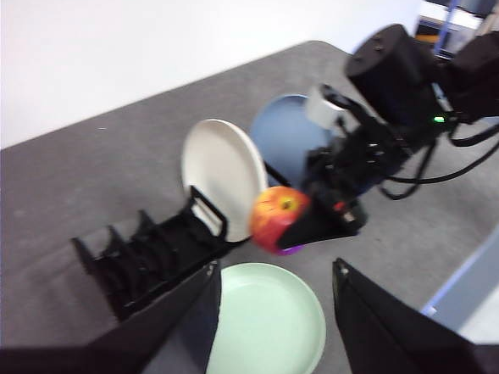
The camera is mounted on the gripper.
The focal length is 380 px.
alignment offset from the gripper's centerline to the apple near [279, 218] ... right: 0.3 cm, then down: 9.0 cm
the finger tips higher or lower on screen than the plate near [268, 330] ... higher
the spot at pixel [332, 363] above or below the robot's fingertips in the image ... below
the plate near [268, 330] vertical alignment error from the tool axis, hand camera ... down: 29.7 cm
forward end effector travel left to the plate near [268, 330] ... 32.7 cm
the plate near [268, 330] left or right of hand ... left
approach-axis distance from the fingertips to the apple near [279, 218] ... 24.9 cm
